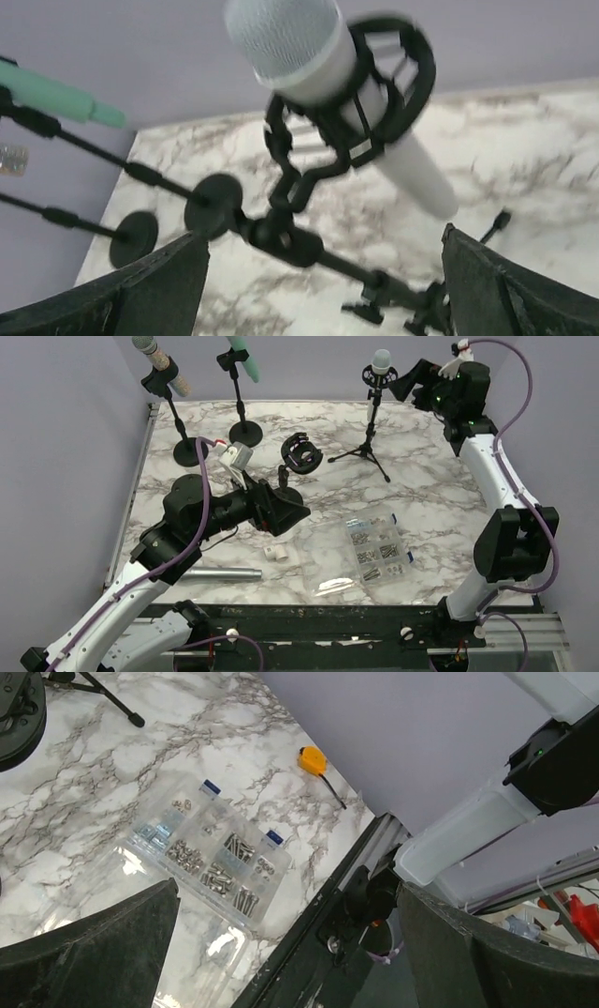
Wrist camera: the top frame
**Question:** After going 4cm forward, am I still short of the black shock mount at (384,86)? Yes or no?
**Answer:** yes

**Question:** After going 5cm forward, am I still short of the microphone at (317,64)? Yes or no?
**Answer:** yes

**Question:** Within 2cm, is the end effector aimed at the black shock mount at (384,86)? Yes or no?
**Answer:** no

